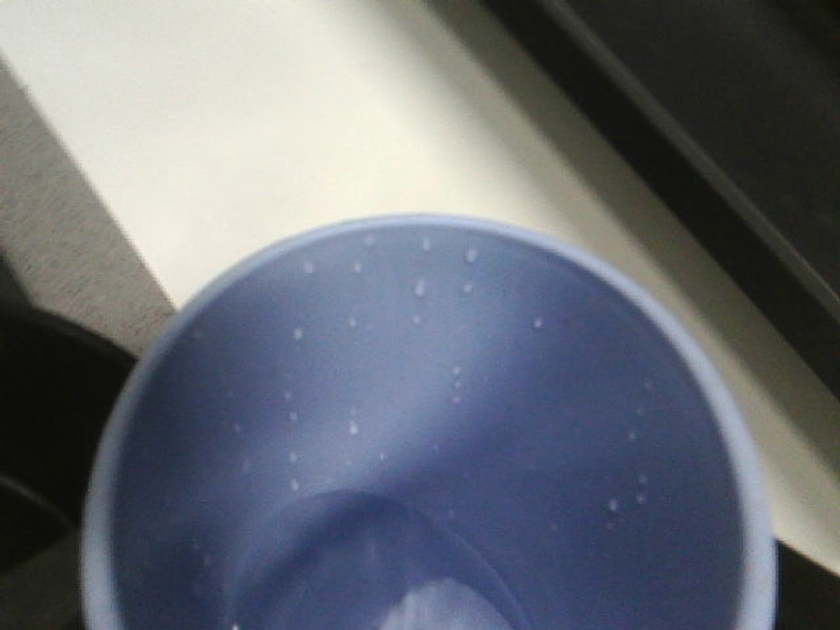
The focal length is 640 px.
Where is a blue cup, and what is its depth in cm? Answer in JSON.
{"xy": [418, 423], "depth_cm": 12.6}
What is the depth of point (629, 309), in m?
0.09
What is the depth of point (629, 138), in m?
0.27
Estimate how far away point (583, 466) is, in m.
0.11
